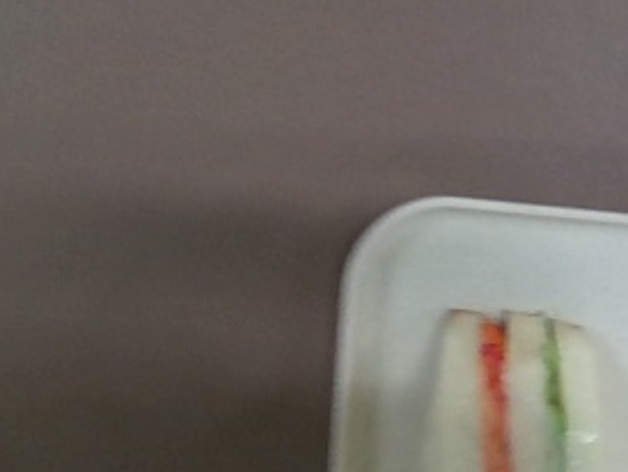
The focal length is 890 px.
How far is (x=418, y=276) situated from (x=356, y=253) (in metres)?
0.02

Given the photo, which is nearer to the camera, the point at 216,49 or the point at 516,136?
the point at 516,136

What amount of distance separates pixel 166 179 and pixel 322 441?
4.15 inches

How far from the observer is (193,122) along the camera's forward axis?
0.31 meters

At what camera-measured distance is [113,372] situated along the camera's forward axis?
32.9cm

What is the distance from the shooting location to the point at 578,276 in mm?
279

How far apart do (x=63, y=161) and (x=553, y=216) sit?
0.561 ft

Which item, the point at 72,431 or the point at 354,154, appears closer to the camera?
the point at 354,154

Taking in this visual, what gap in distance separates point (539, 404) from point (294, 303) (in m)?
0.09

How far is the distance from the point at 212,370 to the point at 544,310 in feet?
0.39

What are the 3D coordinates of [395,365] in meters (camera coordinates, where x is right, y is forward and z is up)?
(0.028, 0.297, -0.043)

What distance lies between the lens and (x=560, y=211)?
0.28 metres

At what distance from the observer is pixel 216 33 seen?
304 millimetres

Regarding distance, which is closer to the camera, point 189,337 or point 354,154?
point 354,154

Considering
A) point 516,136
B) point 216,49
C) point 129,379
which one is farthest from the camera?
point 129,379

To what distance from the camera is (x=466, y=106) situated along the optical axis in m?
0.28

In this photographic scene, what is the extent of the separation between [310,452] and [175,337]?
0.205 ft

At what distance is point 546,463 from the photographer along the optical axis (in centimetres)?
27.6

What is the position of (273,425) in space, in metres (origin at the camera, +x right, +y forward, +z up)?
(-0.013, 0.316, -0.067)

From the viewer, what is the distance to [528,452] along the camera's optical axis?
0.28 metres

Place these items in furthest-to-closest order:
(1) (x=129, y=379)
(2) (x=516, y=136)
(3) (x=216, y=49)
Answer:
(1) (x=129, y=379), (3) (x=216, y=49), (2) (x=516, y=136)

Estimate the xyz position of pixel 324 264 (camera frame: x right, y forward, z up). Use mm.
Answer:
(4, 304, -10)

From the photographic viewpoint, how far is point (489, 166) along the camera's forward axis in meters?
0.29
